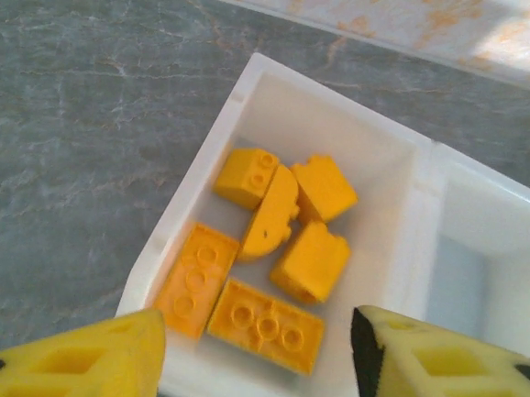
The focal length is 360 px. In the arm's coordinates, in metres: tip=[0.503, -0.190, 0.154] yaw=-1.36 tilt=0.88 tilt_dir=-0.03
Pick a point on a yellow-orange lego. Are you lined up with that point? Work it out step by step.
Yellow-orange lego: pixel (251, 320)
Where the gripper would land, going straight down: (198, 336)
Error right in the image ~ 0.030 m
Error up in the image ~ 0.009 m
Image right, in the arm's axes = (cos(yaw), sin(yaw)) = (cos(-1.36), sin(-1.36)) = (0.209, -0.978)
Image up, in the arm's axes = (-sin(yaw), cos(yaw)) = (0.978, 0.209)
Move = error right * image right + error up * image up = 0.030 * (0.209, -0.978) + 0.009 * (0.978, 0.209) = (0.015, -0.027) m
New position = tip + move = (0.503, -0.190) + (0.015, -0.027) = (0.518, -0.217) m
Length of the move = sqrt(0.015**2 + (-0.027)**2) = 0.031 m
Lined up (within 0.02 m)? 0.031 >= 0.02, so no
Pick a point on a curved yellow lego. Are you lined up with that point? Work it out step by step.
Curved yellow lego: pixel (268, 229)
Where the gripper would land, going straight down: (198, 336)
Error right in the image ~ 0.037 m
Error up in the image ~ 0.060 m
Image right, in the arm's axes = (cos(yaw), sin(yaw)) = (cos(-1.36), sin(-1.36)) = (0.209, -0.978)
Image up, in the arm's axes = (-sin(yaw), cos(yaw)) = (0.978, 0.209)
Move = error right * image right + error up * image up = 0.037 * (0.209, -0.978) + 0.060 * (0.978, 0.209) = (0.066, -0.024) m
New position = tip + move = (0.503, -0.190) + (0.066, -0.024) = (0.569, -0.214) m
Length of the move = sqrt(0.066**2 + (-0.024)**2) = 0.070 m
Lined up (within 0.02 m)? 0.070 >= 0.02, so no
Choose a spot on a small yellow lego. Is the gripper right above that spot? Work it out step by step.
Small yellow lego: pixel (308, 270)
Where the gripper would land, going straight down: (198, 336)
Error right in the image ~ 0.062 m
Error up in the image ~ 0.037 m
Image right, in the arm's axes = (cos(yaw), sin(yaw)) = (cos(-1.36), sin(-1.36)) = (0.209, -0.978)
Image up, in the arm's axes = (-sin(yaw), cos(yaw)) = (0.978, 0.209)
Move = error right * image right + error up * image up = 0.062 * (0.209, -0.978) + 0.037 * (0.978, 0.209) = (0.049, -0.053) m
New position = tip + move = (0.503, -0.190) + (0.049, -0.053) = (0.552, -0.243) m
Length of the move = sqrt(0.049**2 + (-0.053)**2) = 0.072 m
Lined up (within 0.02 m)? 0.072 >= 0.02, so no
